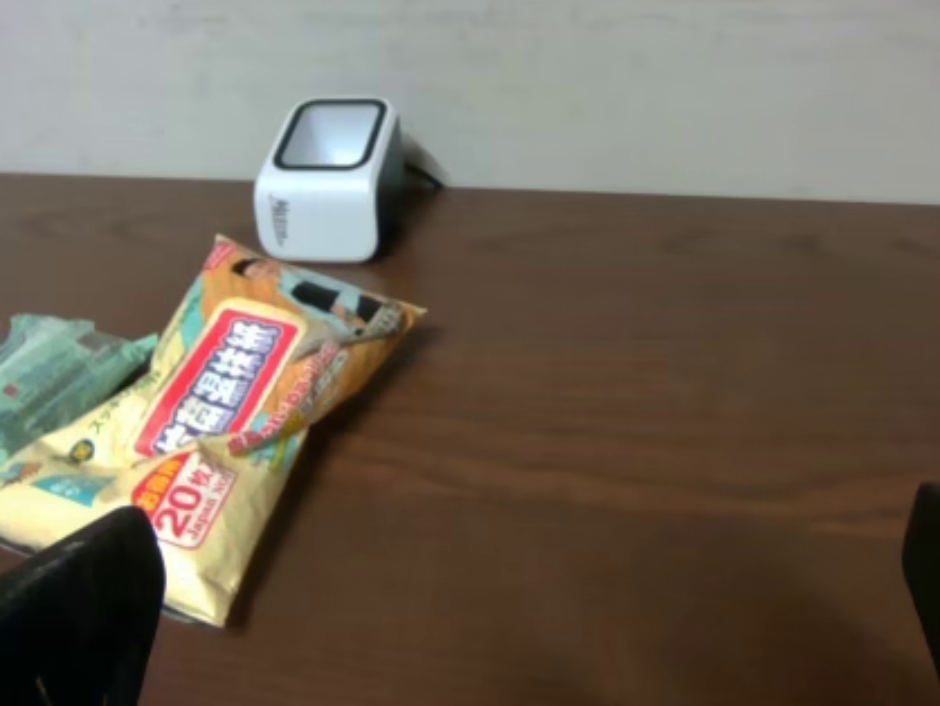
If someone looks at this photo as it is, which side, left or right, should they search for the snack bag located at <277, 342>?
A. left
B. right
A
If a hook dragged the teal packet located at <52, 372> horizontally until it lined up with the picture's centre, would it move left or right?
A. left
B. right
B
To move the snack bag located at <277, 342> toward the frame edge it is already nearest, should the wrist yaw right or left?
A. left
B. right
B
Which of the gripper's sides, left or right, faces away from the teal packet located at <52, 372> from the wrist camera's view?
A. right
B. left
A
